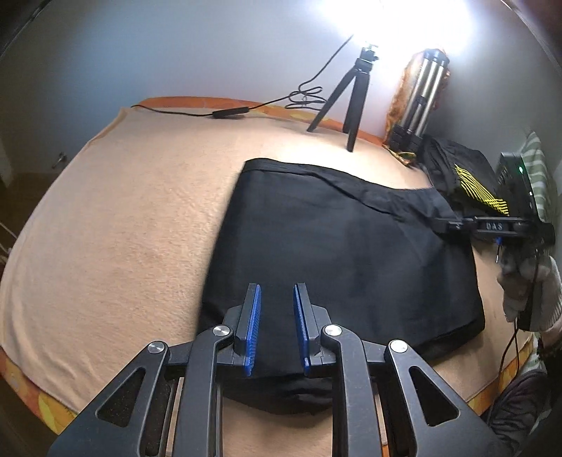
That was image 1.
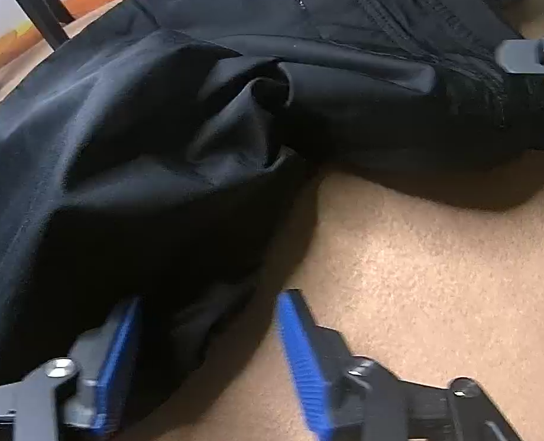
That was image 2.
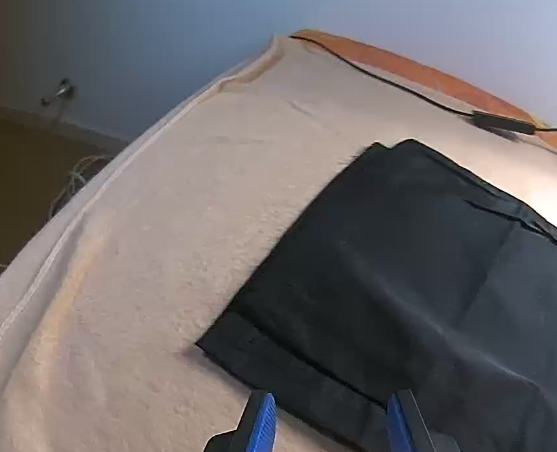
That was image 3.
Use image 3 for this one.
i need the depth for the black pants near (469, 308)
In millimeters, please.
183 millimetres
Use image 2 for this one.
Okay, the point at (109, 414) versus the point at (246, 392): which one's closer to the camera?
The point at (109, 414)
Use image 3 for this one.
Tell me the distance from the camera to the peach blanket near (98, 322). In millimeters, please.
161 millimetres
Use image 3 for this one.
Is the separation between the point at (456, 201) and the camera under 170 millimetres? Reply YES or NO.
NO
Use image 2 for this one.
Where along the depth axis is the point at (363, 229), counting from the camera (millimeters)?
140 millimetres
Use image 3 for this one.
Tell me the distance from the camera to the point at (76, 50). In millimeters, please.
558 millimetres
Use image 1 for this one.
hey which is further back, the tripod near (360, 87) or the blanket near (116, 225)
The tripod
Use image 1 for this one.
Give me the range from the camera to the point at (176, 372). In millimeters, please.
60 millimetres
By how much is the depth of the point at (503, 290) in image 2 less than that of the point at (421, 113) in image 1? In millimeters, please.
192 millimetres
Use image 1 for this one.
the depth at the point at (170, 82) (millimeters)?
347 millimetres
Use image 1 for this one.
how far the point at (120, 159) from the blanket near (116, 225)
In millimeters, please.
123 millimetres
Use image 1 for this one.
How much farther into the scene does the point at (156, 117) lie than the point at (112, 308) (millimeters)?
172 millimetres
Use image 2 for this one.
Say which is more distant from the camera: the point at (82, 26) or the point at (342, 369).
The point at (82, 26)
